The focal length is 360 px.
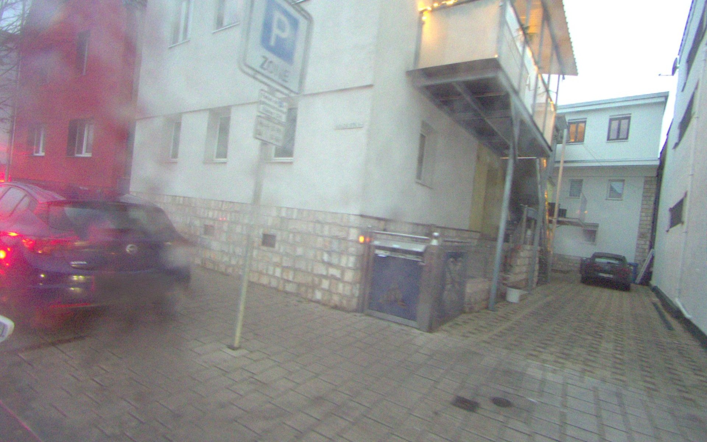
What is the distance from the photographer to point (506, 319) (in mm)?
6736

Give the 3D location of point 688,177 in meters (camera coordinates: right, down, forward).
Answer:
(9.93, -1.54, 10.81)

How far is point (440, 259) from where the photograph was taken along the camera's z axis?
5.23 meters

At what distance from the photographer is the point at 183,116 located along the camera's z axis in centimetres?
871

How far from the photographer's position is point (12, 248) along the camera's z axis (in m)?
3.39

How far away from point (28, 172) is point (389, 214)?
1508 cm

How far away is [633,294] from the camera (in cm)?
1453

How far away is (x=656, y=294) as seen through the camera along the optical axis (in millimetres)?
15207

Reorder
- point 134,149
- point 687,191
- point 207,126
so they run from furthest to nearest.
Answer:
1. point 687,191
2. point 134,149
3. point 207,126

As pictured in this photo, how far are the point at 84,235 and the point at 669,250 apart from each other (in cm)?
1755

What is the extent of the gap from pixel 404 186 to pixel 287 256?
2.46m

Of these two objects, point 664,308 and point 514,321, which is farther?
point 664,308

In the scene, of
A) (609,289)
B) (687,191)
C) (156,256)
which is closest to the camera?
(156,256)

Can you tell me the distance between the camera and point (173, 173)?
28.9 feet

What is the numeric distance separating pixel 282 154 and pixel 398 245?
240 centimetres

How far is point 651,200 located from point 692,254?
44.9 feet

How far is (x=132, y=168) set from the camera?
1004 cm

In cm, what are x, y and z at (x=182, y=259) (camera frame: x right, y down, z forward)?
(-210, 34, 441)

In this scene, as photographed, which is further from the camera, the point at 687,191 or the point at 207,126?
the point at 687,191

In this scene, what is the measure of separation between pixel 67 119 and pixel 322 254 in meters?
11.7

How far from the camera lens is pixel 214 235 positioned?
7.90 metres

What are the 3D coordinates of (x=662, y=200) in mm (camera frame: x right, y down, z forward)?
(15422, -1476, 18221)

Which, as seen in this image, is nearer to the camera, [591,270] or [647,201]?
[591,270]
